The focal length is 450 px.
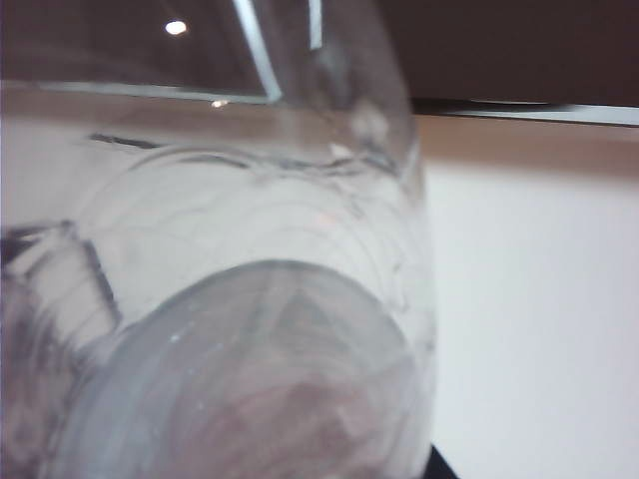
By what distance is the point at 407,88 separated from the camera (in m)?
0.461

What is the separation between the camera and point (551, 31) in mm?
368

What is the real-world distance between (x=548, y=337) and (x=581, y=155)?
20.5cm

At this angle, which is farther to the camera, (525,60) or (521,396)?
(525,60)

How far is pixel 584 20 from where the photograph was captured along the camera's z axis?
35.2 cm

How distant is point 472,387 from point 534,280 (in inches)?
3.34

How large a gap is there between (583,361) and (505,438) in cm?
5.8

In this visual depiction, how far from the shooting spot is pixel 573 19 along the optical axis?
0.356 metres

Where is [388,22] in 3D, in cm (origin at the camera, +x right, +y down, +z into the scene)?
(6.0, -20.2, 42.7)

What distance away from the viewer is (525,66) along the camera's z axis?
39.5 centimetres

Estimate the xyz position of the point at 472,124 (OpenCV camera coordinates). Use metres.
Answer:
(0.144, -0.111, 0.444)

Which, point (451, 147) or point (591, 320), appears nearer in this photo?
point (591, 320)

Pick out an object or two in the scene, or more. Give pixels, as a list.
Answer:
- bottle [250,299]

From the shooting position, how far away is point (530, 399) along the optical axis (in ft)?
0.663

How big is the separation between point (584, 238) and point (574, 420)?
134 mm

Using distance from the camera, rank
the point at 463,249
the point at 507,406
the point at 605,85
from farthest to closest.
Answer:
the point at 605,85 > the point at 463,249 > the point at 507,406

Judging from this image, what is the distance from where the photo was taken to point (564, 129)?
40.8cm

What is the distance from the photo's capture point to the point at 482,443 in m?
0.190
